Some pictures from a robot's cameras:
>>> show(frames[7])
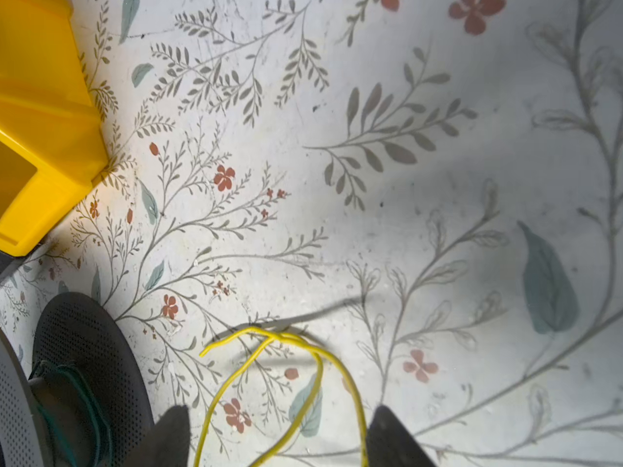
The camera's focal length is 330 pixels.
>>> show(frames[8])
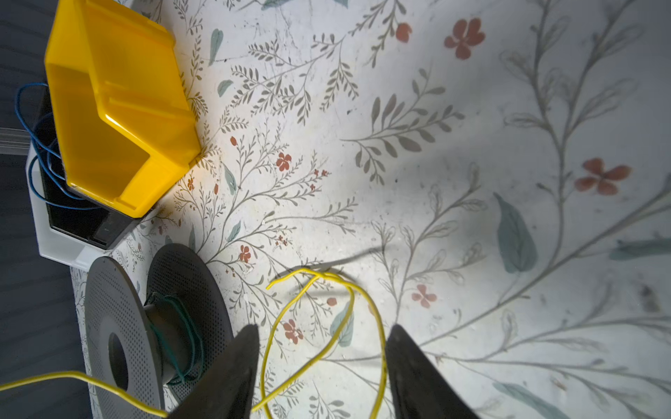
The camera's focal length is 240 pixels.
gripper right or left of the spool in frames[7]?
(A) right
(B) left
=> A
